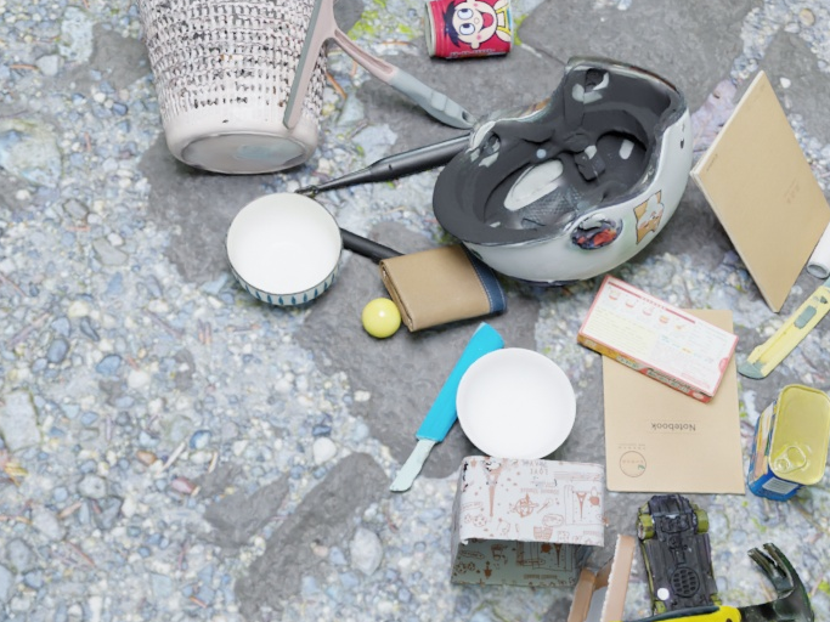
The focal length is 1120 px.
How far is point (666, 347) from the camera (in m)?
1.166
